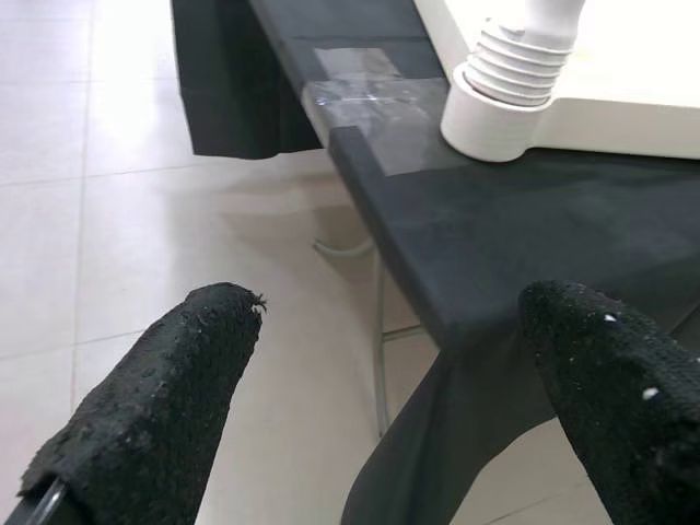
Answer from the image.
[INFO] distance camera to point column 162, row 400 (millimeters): 61
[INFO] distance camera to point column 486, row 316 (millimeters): 187
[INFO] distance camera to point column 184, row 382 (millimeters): 67
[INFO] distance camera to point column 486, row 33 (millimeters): 221
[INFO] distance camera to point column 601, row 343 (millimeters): 74
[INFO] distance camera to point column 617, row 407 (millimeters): 68
